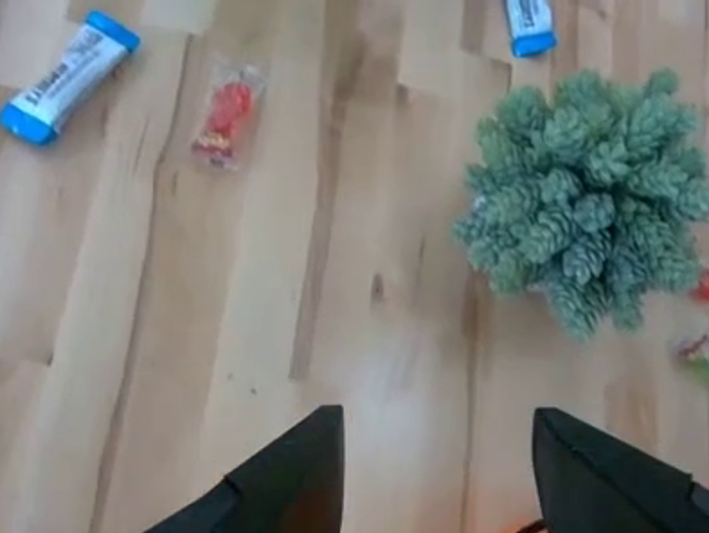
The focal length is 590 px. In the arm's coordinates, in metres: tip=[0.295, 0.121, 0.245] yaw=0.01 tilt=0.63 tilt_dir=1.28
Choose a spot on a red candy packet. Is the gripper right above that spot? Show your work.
Red candy packet: pixel (236, 80)
Spot straight below the gripper: (318, 464)
Gap right in the image ≈ -0.063 m
Gap up in the image ≈ 0.248 m
Image right, in the arm's axes = (cos(yaw), sin(yaw)) = (cos(0.01), sin(0.01)) = (1.000, 0.010)
Image up, in the arm's axes = (-sin(yaw), cos(yaw)) = (-0.010, 1.000)
Move = gap right · image right + gap up · image up = -0.063 · (1.000, 0.010) + 0.248 · (-0.010, 1.000) = (-0.065, 0.247) m
Goal = tip + move = (0.295, 0.121) + (-0.065, 0.247) = (0.230, 0.368) m
Length of the move = √((-0.065)² + 0.247²) = 0.255 m
Lined up (within 0.02 m)? 0.255 ≥ 0.02, so no
